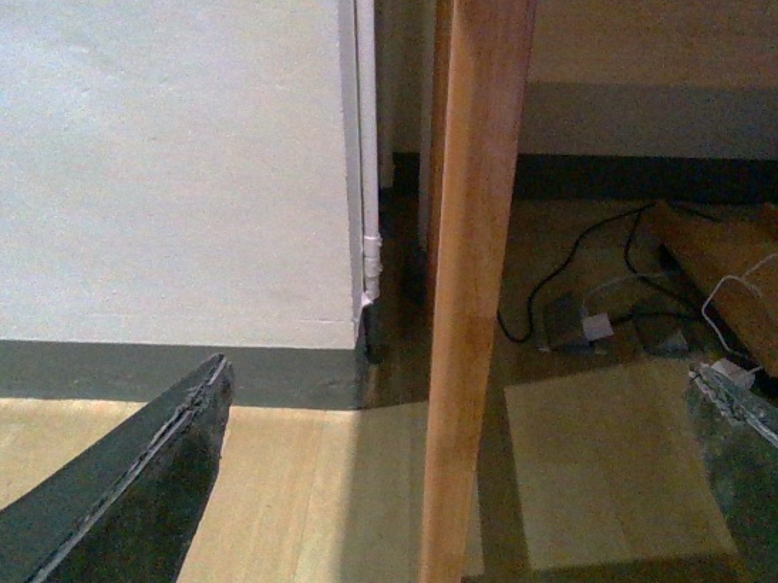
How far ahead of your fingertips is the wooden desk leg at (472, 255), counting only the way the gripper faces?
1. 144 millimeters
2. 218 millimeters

2

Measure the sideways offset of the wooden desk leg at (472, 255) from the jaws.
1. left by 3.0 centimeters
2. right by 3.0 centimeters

2

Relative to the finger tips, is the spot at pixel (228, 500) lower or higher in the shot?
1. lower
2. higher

1

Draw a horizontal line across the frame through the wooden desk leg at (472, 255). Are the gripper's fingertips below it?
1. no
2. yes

2

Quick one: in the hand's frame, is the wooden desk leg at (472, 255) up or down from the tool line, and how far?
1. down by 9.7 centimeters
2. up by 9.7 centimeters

1

